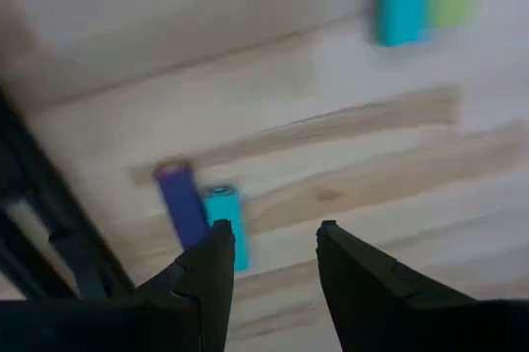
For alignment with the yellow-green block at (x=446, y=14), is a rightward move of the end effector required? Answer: yes
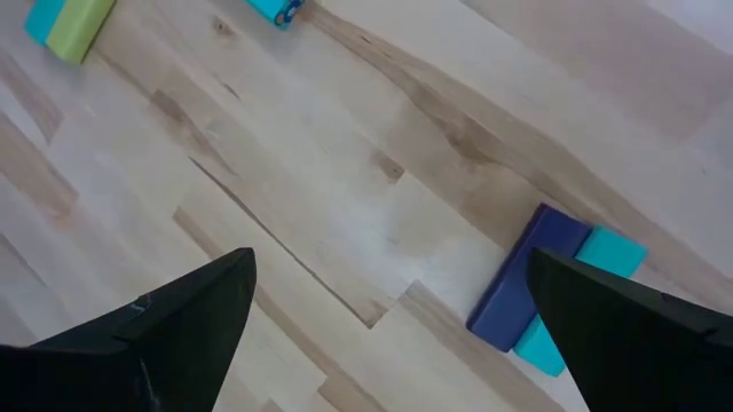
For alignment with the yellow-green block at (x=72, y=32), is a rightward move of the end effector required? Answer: no
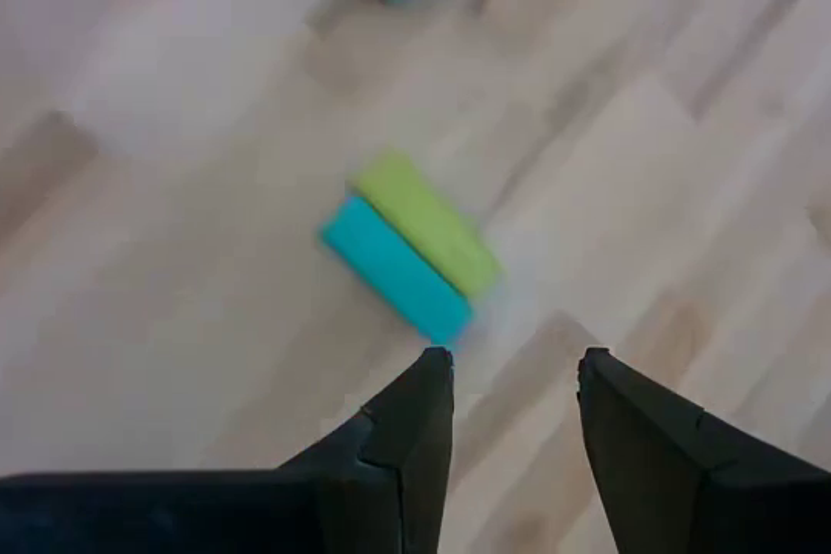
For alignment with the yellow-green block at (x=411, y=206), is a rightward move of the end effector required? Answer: no
